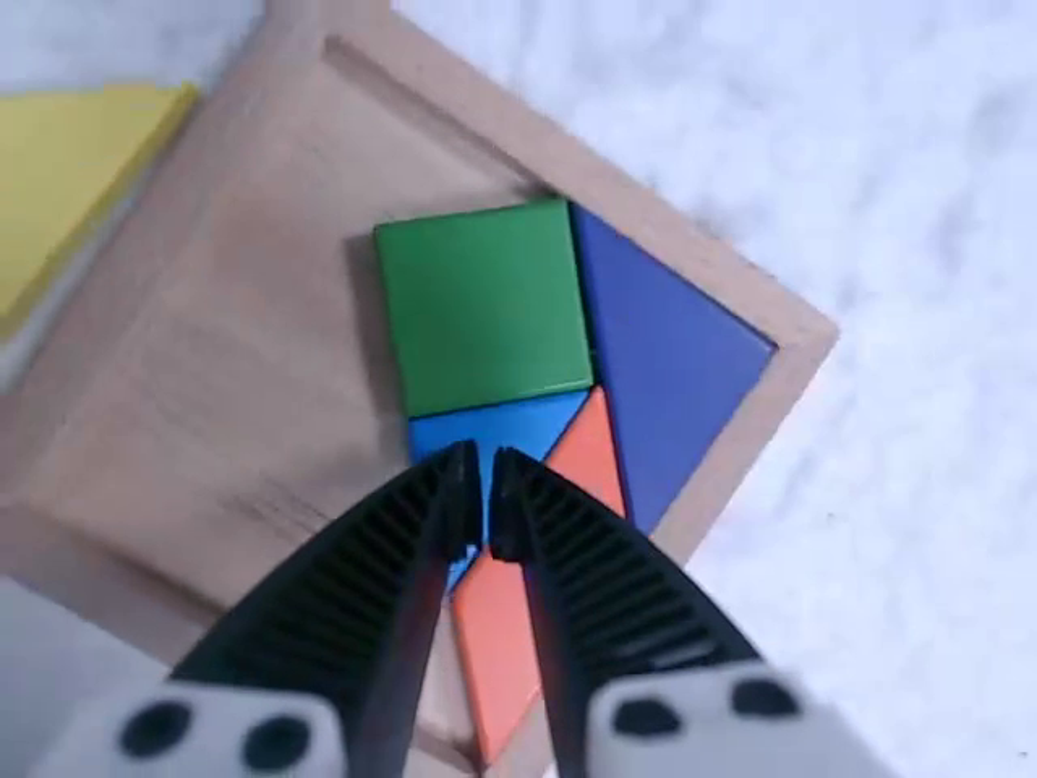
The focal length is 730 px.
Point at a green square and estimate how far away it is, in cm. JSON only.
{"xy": [480, 284], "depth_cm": 13.3}
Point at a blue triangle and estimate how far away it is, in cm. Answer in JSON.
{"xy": [678, 360], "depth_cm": 13.6}
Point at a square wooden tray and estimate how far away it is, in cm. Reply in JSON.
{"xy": [203, 412], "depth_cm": 13.7}
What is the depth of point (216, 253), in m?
0.136
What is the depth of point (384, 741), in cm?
8.5
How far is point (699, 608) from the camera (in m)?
0.093
